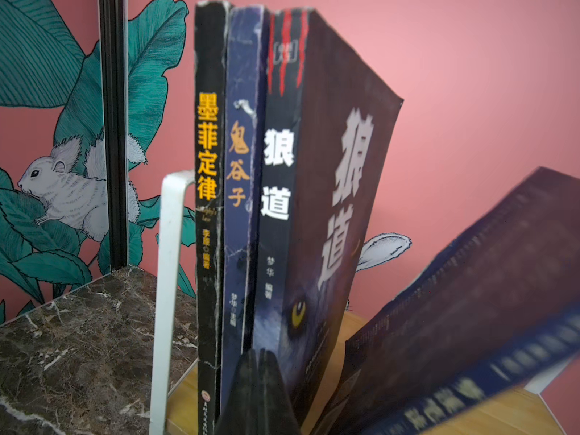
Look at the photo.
Question: Passing an item from the spot of the black book seen at (207, 310) to the spot of the dark book seen at (333, 107), which image direction does it move: right or left?
Answer: right

Question: Using top-left origin pixel coordinates, which of the dark book seen at (333, 107) or the black book seen at (207, 310) has the minimum vertical coordinate?
Answer: the dark book

Question: In image pixel coordinates, with x growing rightward, does the dark book seen at (333, 107) have a smaller x value than the black book seen at (207, 310)?
Answer: no

Question: If the photo is trimmed a little at a time from the top, which of the navy book seen at (248, 28) or the dark book seen at (333, 107) gets cut off first?
Answer: the navy book

